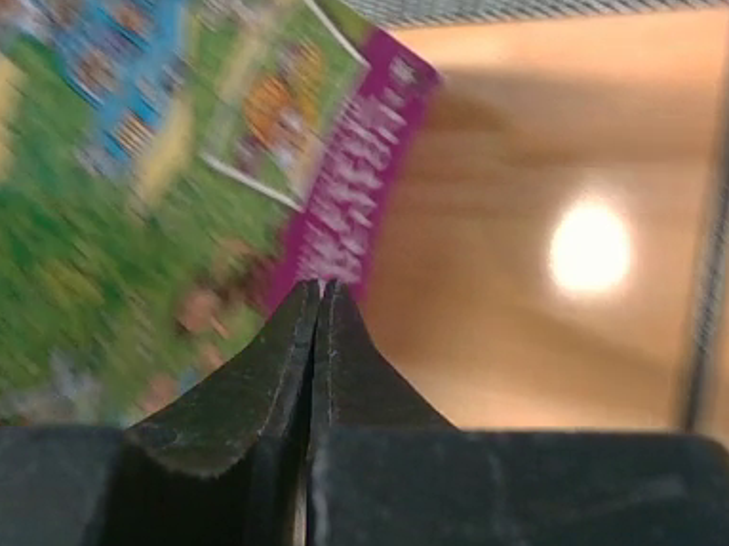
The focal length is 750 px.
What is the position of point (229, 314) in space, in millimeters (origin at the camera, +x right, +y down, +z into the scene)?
(-28, 9, 158)

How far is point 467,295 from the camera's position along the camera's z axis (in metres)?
0.20

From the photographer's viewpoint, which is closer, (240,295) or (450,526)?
(450,526)

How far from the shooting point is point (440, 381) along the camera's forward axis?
0.21 meters

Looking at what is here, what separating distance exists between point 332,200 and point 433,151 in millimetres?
40

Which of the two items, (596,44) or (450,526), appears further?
(596,44)

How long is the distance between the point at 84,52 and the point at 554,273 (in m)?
0.13

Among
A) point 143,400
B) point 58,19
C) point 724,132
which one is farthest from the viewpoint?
point 724,132

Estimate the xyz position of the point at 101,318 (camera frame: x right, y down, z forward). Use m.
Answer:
(-0.044, 0.008, 0.126)

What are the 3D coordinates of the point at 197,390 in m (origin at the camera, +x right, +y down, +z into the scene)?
(-0.020, 0.014, 0.092)

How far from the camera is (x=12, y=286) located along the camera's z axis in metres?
0.11

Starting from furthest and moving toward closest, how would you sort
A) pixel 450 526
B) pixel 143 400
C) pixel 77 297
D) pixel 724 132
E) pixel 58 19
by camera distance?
1. pixel 724 132
2. pixel 143 400
3. pixel 77 297
4. pixel 58 19
5. pixel 450 526

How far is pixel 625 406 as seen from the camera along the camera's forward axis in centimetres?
18.6

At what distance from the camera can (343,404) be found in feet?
0.28

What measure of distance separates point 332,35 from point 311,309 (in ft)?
0.21

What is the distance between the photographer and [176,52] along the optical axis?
0.12 metres

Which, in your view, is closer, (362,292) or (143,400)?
(143,400)

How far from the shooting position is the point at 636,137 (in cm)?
18.5

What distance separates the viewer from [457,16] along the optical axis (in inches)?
15.04

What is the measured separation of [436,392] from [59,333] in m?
0.12

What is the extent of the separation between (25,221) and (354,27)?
85 millimetres

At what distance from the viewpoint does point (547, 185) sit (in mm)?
195
